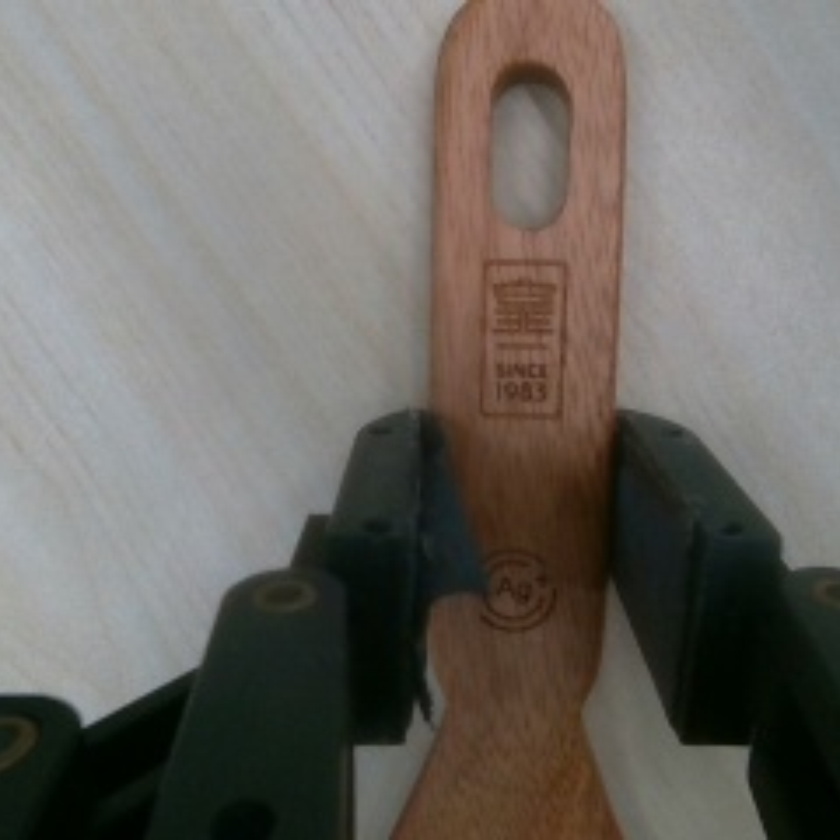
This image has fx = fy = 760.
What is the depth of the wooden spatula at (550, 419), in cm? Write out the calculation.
Physical span ≈ 2.2 cm
Edge pixels: (438, 419), (613, 420)
Span in the image = sqrt((613 - 438)^2 + (420 - 419)^2) = 175 px
Depth = focal length * physical span / span in the image = 760 * 2.2 / 175 = 9.6 cm
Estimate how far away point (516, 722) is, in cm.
9.7
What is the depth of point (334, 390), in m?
0.119
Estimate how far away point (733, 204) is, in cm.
11.2
